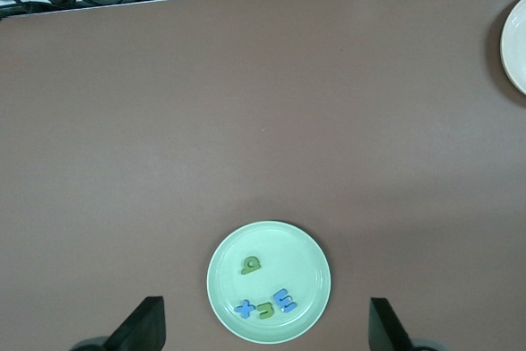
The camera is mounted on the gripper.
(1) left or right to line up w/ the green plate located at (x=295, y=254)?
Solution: right
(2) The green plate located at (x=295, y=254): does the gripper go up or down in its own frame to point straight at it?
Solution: down
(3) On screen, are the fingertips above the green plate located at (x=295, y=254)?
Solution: no
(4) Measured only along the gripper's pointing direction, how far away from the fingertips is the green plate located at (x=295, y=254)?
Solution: approx. 413 mm
